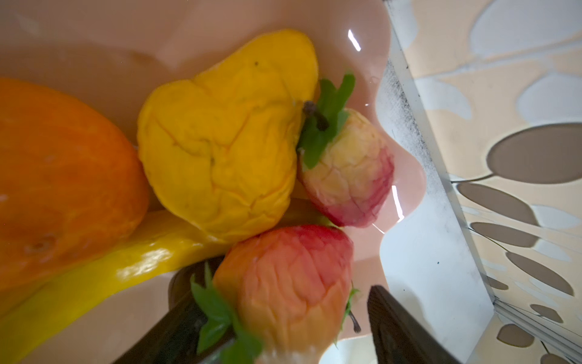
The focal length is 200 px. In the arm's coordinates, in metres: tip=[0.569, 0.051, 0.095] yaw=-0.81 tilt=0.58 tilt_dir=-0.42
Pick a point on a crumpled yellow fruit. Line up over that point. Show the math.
Crumpled yellow fruit: at (227, 151)
Spot straight below the gripper: (290, 295)
Offset right in the picture ~ -0.023 m
Offset up in the picture ~ 0.063 m
Picture right, in the arm's axes = (cos(yaw), sin(yaw)) = (cos(-0.81), sin(-0.81)) = (0.689, -0.724)
Picture up, in the arm's axes = (-sin(yaw), cos(yaw)) = (0.724, 0.689)
Move = offset right * picture right + offset up * picture up = -0.023 * (0.689, -0.724) + 0.063 * (0.724, 0.689) = (0.030, 0.060) m
New position = tip + move = (0.569, 0.051) + (0.030, 0.060) = (0.599, 0.111) m
Distance to move = sqrt(0.030**2 + 0.060**2) = 0.067 m
Lined up before moving (within 0.02 m)? 0.067 >= 0.02, so no
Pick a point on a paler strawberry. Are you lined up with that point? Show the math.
Paler strawberry: at (349, 170)
Spot straight below the gripper: (290, 295)
Offset right in the picture ~ 0.023 m
Offset up in the picture ~ 0.055 m
Picture right, in the arm's axes = (cos(yaw), sin(yaw)) = (cos(-0.81), sin(-0.81)) = (0.689, -0.724)
Picture up, in the arm's axes = (-sin(yaw), cos(yaw)) = (0.724, 0.689)
Move = offset right * picture right + offset up * picture up = 0.023 * (0.689, -0.724) + 0.055 * (0.724, 0.689) = (0.056, 0.021) m
New position = tip + move = (0.569, 0.051) + (0.056, 0.021) = (0.625, 0.072) m
Distance to move = sqrt(0.056**2 + 0.021**2) = 0.060 m
Lined up (within 0.02 m)? 0.060 >= 0.02, so no
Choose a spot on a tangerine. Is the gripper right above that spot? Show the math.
Tangerine: at (63, 182)
Spot straight below the gripper: (290, 295)
Offset right in the picture ~ -0.068 m
Offset up in the picture ~ 0.058 m
Picture right, in the arm's axes = (cos(yaw), sin(yaw)) = (cos(-0.81), sin(-0.81)) = (0.689, -0.724)
Picture up, in the arm's axes = (-sin(yaw), cos(yaw)) = (0.724, 0.689)
Move = offset right * picture right + offset up * picture up = -0.068 * (0.689, -0.724) + 0.058 * (0.724, 0.689) = (-0.005, 0.089) m
New position = tip + move = (0.569, 0.051) + (-0.005, 0.089) = (0.564, 0.140) m
Distance to move = sqrt((-0.005)**2 + 0.089**2) = 0.089 m
Lined up (within 0.02 m)? 0.089 >= 0.02, so no
